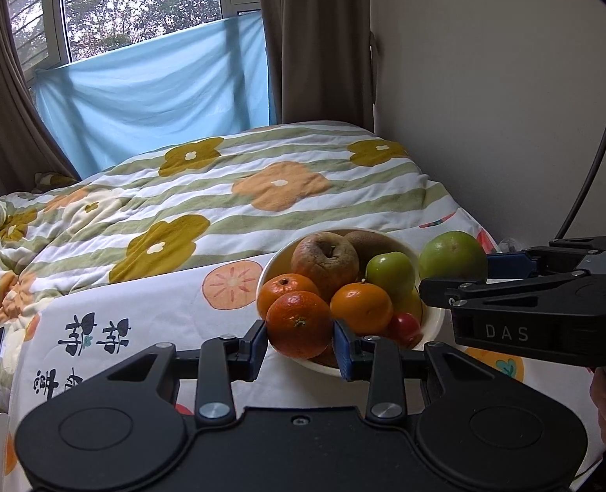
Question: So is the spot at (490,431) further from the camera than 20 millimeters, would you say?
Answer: Yep

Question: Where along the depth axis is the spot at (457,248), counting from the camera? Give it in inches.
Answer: Looks like 6.6 inches.

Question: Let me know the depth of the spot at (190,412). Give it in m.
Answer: I'd say 0.229 meters.

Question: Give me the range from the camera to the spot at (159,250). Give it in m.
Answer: Approximately 0.678 meters.

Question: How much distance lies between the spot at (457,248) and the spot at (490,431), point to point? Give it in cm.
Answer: I get 14.1 centimeters.

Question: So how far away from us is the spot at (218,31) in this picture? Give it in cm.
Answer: Looks like 112.2 centimeters.

